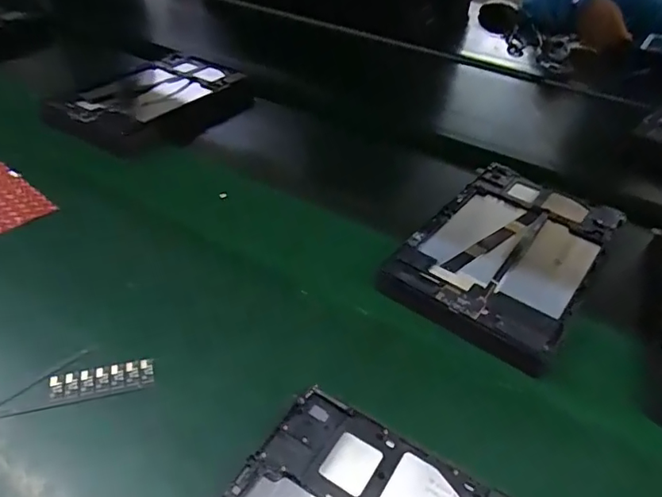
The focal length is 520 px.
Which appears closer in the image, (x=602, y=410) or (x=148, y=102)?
(x=602, y=410)

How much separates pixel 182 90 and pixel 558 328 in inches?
22.86

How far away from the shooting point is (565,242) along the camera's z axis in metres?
0.494

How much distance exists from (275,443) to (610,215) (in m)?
0.411

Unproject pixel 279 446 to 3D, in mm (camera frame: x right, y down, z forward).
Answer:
(-31, 119, 312)

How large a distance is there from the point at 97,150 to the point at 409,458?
52.0 cm

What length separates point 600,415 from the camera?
0.378 meters

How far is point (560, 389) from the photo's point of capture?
390 millimetres

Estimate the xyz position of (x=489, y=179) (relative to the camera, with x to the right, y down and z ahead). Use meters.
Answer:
(0.176, -0.077, 0.577)

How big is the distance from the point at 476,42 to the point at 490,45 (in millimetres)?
32

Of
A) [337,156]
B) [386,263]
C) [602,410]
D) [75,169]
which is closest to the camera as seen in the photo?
[602,410]

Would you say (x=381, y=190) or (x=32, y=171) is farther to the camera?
(x=381, y=190)

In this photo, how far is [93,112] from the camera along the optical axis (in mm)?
630

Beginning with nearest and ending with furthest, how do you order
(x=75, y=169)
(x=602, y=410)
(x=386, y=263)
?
(x=602, y=410), (x=386, y=263), (x=75, y=169)

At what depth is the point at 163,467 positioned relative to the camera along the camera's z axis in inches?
28.23

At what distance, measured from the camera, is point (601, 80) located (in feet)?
3.516

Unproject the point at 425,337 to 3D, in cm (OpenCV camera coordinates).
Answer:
(7.6, 7.2, 42.1)

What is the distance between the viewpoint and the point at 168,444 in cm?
71.7

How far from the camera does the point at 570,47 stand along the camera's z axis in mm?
884

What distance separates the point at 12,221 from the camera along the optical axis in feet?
1.618

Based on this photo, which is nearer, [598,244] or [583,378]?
[583,378]

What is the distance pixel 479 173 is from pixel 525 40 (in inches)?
22.50

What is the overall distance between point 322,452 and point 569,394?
0.646 feet
